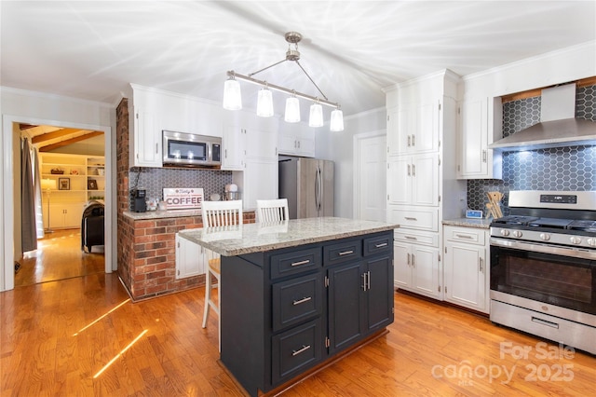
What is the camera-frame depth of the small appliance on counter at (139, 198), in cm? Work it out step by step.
Edges: (136, 187), (136, 212)
True size parallel to the image plane ≈ 29.9 cm
Apparent size = 212 - 187 = 25 px
Focal length ≈ 290 px
Depth = focal length × true size / apparent size = 290 × 29.9 / 25 = 346.8 cm
